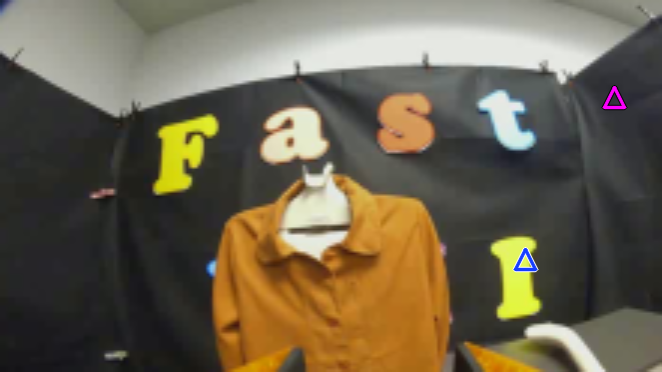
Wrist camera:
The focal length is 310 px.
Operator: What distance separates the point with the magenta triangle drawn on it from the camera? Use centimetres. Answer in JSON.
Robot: {"answer_cm": 78.9}
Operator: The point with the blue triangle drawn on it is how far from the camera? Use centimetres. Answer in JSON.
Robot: {"answer_cm": 86.7}
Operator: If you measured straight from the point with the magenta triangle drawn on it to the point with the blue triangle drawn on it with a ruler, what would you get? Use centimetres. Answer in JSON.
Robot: {"answer_cm": 85.1}
